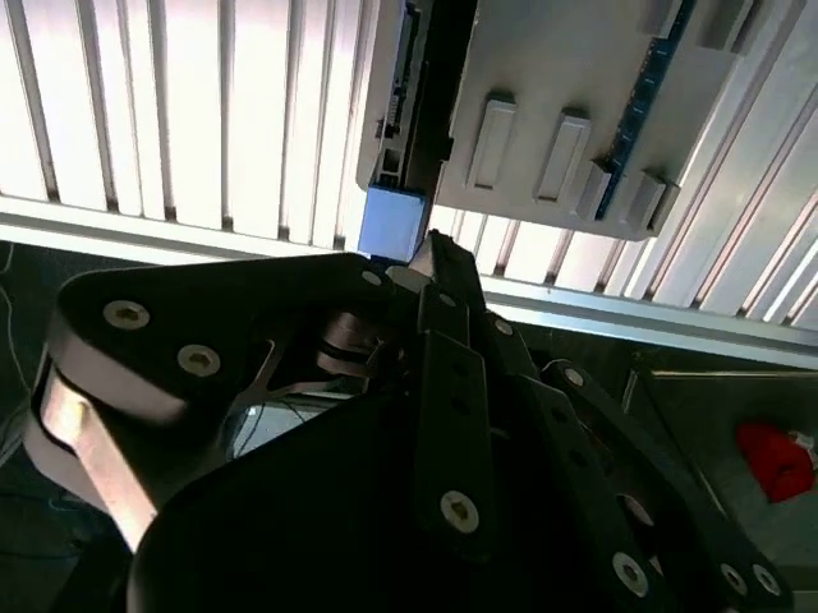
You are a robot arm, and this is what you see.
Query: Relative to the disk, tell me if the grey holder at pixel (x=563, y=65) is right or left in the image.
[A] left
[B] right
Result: B
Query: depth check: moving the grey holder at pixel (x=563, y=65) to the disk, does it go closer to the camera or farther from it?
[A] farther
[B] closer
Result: B
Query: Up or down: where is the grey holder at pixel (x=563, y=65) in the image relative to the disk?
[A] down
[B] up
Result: B
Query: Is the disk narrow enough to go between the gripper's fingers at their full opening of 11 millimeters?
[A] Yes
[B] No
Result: B
